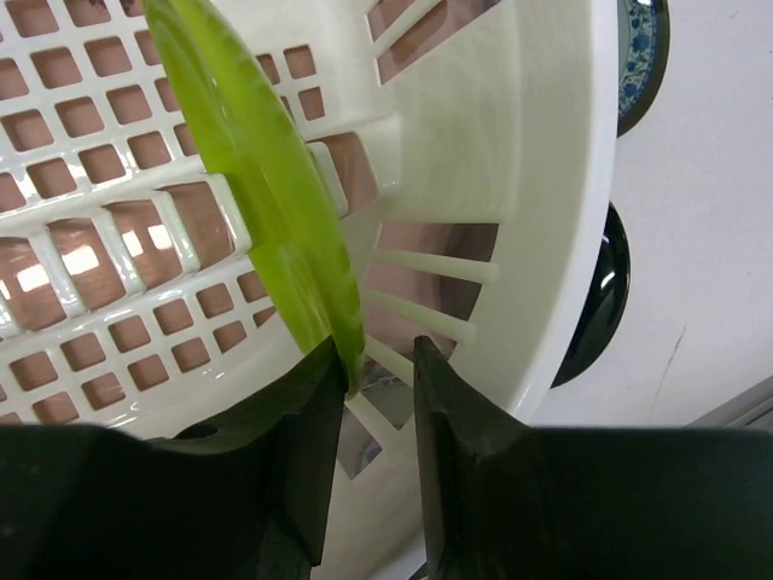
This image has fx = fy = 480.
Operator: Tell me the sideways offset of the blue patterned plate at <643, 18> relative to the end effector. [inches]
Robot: Right by 7.0 inches
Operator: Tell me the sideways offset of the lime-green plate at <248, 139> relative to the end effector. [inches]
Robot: Left by 1.1 inches
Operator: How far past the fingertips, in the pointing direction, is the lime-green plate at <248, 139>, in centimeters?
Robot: ~1.6 centimeters
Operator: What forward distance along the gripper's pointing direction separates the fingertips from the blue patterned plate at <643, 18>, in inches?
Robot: ~11.0 inches
